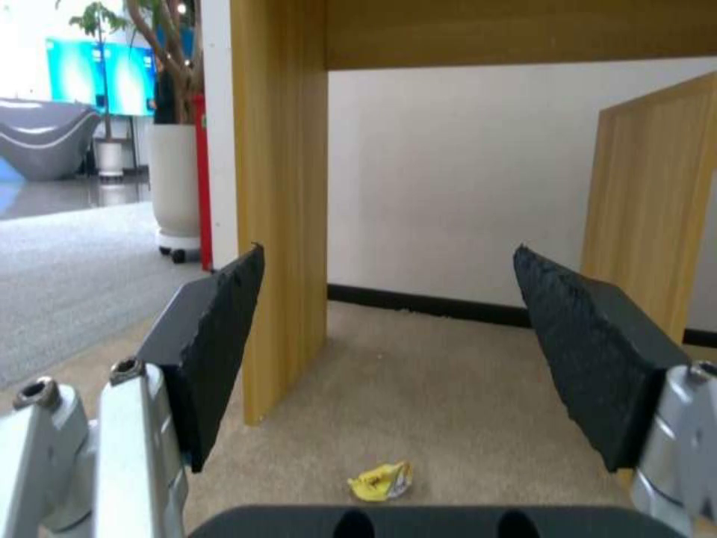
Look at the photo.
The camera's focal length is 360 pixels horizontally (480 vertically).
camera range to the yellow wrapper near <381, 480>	623mm
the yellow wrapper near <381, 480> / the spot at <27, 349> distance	1072mm
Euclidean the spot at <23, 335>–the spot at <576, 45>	1631mm
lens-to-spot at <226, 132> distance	1439mm
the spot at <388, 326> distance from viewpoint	1223mm
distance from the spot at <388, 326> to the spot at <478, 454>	539mm
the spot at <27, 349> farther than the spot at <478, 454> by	322mm
